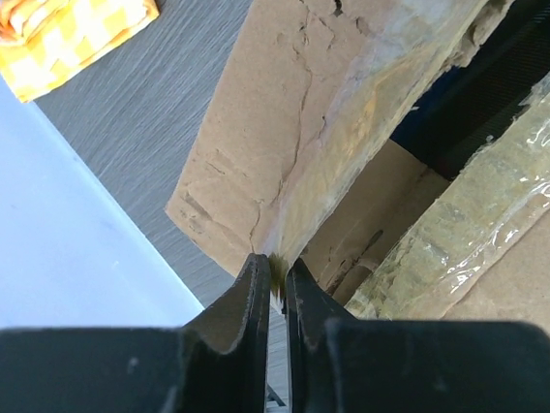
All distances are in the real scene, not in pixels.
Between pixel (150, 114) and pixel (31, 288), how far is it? Roughly 0.218 m in a straight line.
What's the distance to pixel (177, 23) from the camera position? Estimated at 0.285 m.
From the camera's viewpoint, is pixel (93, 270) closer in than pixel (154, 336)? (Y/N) N.
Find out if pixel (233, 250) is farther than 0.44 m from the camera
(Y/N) N.
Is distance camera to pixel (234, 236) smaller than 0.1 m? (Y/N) N.
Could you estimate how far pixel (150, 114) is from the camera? The depth is 0.339 m.
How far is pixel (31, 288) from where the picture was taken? Around 0.386 m.
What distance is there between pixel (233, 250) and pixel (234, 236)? Approximately 0.007 m.
